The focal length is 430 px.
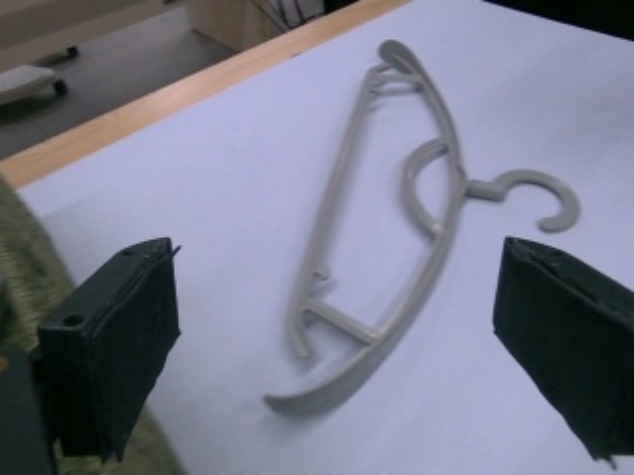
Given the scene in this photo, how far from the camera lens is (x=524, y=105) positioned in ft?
1.41

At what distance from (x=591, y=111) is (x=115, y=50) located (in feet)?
6.54

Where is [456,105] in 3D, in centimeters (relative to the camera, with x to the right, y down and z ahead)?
(13.8, -13.1, 43.4)

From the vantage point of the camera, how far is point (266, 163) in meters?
0.38

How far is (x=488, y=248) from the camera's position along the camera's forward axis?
1.025 ft

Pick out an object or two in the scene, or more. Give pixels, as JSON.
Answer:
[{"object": "hanger", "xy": [434, 198]}]

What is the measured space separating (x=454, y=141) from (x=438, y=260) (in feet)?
0.45

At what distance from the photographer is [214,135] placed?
1.358 ft

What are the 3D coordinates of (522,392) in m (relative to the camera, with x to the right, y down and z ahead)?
(0.113, 0.086, 0.243)

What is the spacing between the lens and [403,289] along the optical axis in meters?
0.29

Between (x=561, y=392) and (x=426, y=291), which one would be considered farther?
(x=426, y=291)

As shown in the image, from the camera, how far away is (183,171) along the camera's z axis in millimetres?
379

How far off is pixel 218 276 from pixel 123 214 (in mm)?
109

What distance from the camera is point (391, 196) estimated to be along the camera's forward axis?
13.78 inches

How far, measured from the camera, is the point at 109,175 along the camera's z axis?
0.38 m

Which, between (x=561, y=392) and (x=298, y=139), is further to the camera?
(x=298, y=139)

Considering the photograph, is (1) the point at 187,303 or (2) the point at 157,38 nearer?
(1) the point at 187,303

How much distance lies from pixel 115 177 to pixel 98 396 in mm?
354
